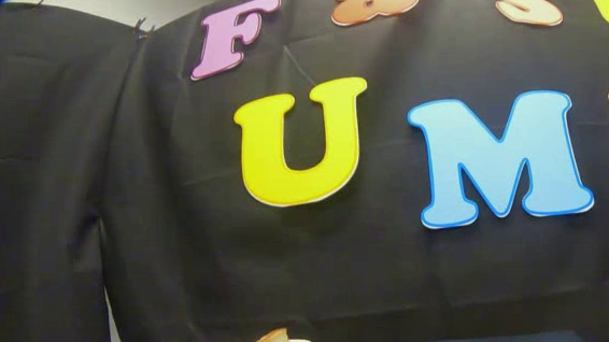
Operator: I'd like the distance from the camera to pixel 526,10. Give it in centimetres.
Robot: It's 69.3 centimetres away.
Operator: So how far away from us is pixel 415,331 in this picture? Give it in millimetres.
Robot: Pixel 415,331 sits about 561 millimetres away.
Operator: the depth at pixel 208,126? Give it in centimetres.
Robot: About 88.0 centimetres.
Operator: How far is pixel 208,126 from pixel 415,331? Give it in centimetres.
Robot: Roughly 74.1 centimetres.
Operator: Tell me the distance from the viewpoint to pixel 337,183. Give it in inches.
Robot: It's 27.6 inches away.
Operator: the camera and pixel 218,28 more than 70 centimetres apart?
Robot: Yes.
